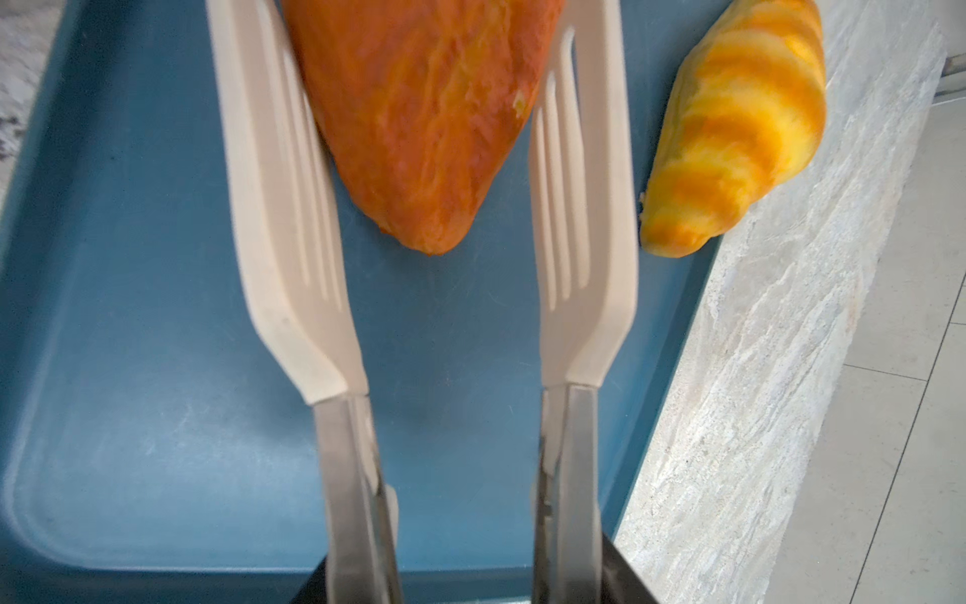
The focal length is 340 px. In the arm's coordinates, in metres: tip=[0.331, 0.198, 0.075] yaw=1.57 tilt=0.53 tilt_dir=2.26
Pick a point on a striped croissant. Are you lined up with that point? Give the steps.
Striped croissant: at (742, 129)
Going straight down, the gripper lands at: (406, 435)
Gap right in the picture ≈ 0.143 m
Gap up in the picture ≈ 0.122 m
Picture right, in the arm's axes = (cos(yaw), sin(yaw)) = (cos(1.57), sin(1.57)) = (0.001, 1.000)
Picture up, in the arm's axes = (-sin(yaw), cos(yaw)) = (-1.000, 0.001)
Move = gap right * picture right + gap up * picture up = 0.143 * (0.001, 1.000) + 0.122 * (-1.000, 0.001) = (-0.122, 0.143) m
Target = tip + move = (0.331, 0.198) + (-0.122, 0.143) = (0.209, 0.341) m
Distance to move = sqrt((-0.122)^2 + 0.143^2) = 0.188 m
Lined up (within 0.02 m)? 0.188 >= 0.02, so no
